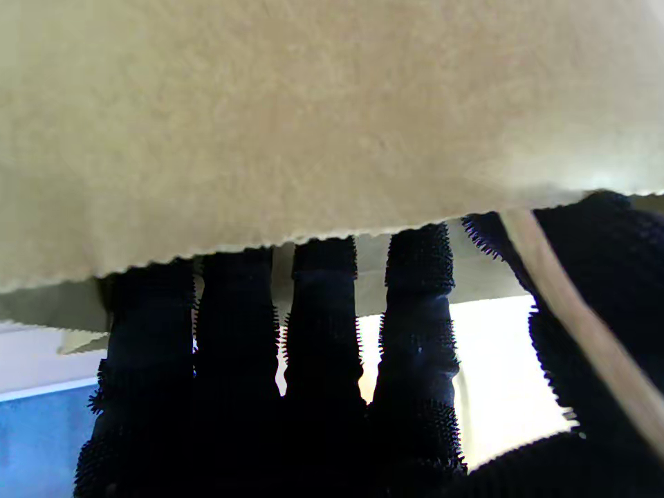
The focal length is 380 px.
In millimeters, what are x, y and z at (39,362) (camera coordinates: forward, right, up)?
(211, -169, -66)

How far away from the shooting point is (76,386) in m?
0.21

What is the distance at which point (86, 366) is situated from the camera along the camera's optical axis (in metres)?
0.22

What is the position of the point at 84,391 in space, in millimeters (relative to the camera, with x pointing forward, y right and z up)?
(213, -144, -83)

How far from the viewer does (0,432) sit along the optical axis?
19.3cm

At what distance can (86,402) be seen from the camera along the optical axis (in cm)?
21.1

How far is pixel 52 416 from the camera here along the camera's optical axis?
203mm

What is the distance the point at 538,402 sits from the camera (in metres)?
0.34

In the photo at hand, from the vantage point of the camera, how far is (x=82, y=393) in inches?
8.37

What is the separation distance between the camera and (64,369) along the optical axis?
0.702ft
